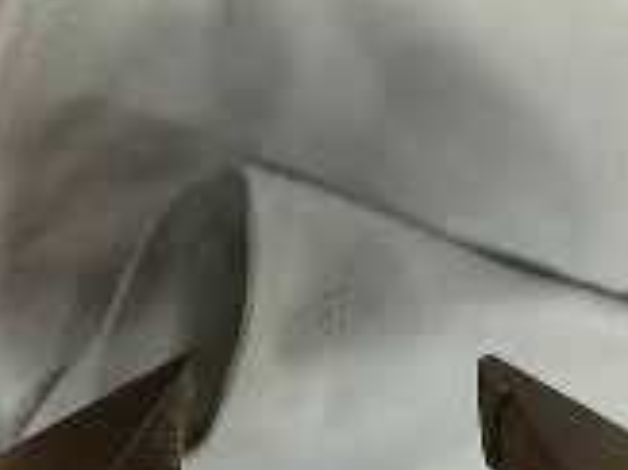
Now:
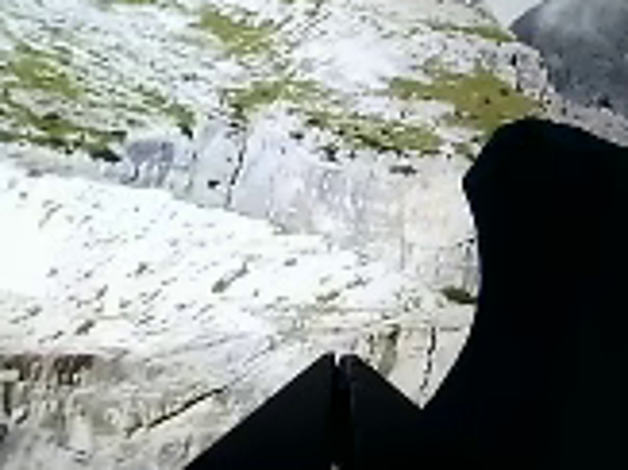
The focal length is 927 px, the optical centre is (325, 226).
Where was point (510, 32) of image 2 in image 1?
out of view
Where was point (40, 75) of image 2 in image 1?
out of view
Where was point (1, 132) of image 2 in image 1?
out of view
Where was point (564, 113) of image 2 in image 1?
out of view
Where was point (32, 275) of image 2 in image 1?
out of view
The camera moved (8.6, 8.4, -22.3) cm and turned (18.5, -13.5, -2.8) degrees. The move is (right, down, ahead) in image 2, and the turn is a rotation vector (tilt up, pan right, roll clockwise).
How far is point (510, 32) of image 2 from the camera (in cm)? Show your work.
Match in image 1: out of view, so can't triangulate
Estimated depth: about 45.9 cm
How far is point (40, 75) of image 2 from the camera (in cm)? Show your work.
Match in image 1: out of view, so can't triangulate
Estimated depth: about 41.9 cm
